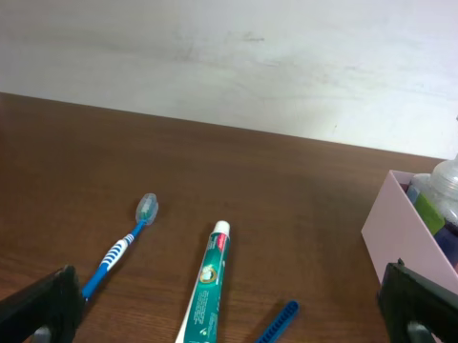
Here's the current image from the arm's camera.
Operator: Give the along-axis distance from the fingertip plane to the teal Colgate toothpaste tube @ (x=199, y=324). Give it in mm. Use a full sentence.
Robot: In the gripper's forward direction, the gap from the tips to the teal Colgate toothpaste tube @ (x=199, y=324) measures 96mm.
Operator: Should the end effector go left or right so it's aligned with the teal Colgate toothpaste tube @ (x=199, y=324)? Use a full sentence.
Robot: To grasp the teal Colgate toothpaste tube @ (x=199, y=324), the jaws have to slide left.
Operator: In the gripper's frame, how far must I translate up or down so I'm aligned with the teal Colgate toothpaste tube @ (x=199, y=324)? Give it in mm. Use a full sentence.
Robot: The TCP, moving up or down in the end effector's frame to center on the teal Colgate toothpaste tube @ (x=199, y=324), needs to go 144mm down.
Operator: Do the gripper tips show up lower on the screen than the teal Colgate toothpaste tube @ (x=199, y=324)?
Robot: No.
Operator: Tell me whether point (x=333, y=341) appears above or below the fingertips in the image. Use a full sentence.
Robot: In the image, point (x=333, y=341) is below the fingertips.
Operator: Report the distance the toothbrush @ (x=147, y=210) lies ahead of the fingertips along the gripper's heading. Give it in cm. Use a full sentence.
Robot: Projected onto the approach axis, the distance from the fingertips to the toothbrush @ (x=147, y=210) comes to 22.3cm.
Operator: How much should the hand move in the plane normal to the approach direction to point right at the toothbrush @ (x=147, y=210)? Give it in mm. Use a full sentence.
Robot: The alignment correction needed for the toothbrush @ (x=147, y=210) in the gripper frame is 97mm to the left and 119mm down.
